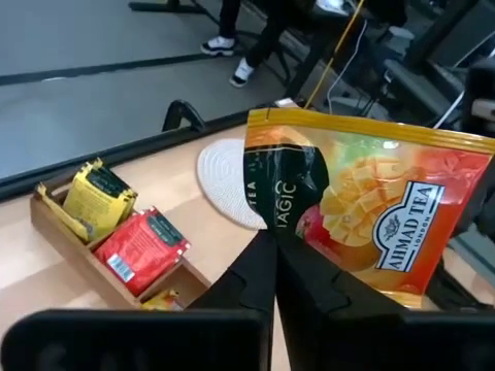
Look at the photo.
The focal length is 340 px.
1. Depth estimate for the round pale woven mat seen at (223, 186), please. Roughly is fine. Tell me briefly.
About 0.54m.
2. Depth estimate for the red sachet seen at (145, 245), please. Roughly is fine. Tell me briefly.
About 0.36m.
3. Depth estimate for the wooden box, please. Roughly is fine. Tell me briefly.
About 0.34m.
4. Depth estimate for the orange tea sachet seen at (374, 206), please. Roughly is fine. Tell me briefly.
About 0.11m.
5. Depth estimate for the yellow sachet seen at (99, 198), please. Roughly is fine. Tell me briefly.
About 0.37m.
6. the red sachet seen at (145, 245), width
Roughly is fine. Tell me briefly.
0.08m wide.
